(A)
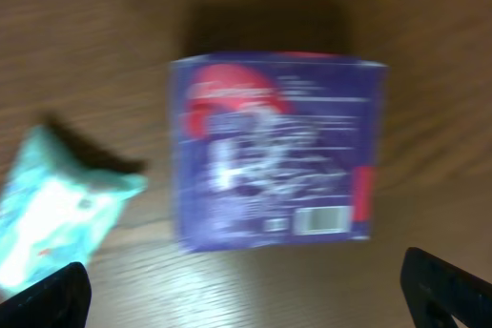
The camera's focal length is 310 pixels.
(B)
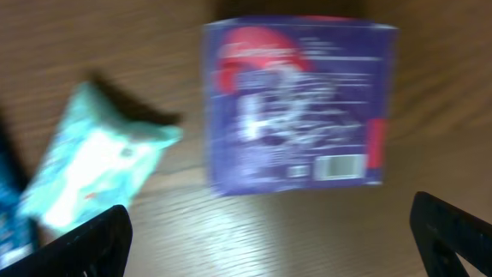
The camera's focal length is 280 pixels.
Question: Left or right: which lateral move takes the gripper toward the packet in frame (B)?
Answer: left

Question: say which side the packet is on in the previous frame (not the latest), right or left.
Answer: left

